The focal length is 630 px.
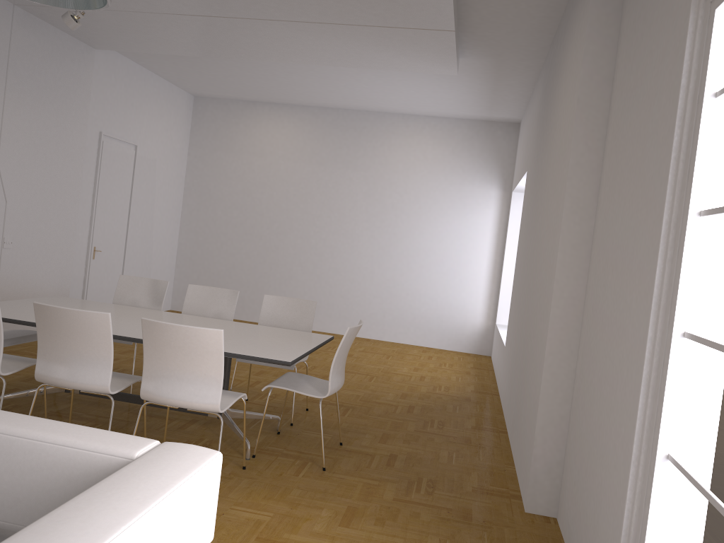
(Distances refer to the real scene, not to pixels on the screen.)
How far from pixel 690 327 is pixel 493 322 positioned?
742 centimetres

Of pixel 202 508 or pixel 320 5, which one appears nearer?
pixel 202 508

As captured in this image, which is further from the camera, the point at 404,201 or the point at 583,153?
the point at 404,201

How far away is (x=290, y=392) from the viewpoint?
19.2 feet

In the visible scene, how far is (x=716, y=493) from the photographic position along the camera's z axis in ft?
5.61

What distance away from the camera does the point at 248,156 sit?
394 inches

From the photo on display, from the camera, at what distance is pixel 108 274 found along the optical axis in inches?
328

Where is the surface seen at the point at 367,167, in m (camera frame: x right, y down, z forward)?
(0.08, -1.40, 9.70)

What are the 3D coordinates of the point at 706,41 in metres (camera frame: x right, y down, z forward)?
(1.16, -0.73, 2.11)

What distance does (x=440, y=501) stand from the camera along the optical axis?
372 cm

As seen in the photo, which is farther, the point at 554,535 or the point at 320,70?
the point at 320,70

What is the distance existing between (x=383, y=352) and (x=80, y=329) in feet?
18.2

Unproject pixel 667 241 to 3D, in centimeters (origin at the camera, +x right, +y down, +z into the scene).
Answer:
(107, -6, 219)

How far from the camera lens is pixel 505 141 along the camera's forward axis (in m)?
9.35

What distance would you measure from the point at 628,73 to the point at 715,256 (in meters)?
1.63

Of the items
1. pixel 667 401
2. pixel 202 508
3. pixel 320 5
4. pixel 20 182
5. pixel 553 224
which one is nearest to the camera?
pixel 202 508

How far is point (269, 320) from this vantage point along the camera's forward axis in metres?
5.36

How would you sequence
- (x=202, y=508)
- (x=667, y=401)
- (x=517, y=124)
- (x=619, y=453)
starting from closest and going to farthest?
(x=202, y=508)
(x=667, y=401)
(x=619, y=453)
(x=517, y=124)

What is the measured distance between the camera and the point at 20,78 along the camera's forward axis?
6.15 meters

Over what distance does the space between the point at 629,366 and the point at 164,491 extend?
189 cm

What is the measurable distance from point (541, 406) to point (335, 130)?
6890 millimetres

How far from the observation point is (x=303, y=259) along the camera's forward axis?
32.4ft

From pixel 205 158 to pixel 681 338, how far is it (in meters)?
9.02
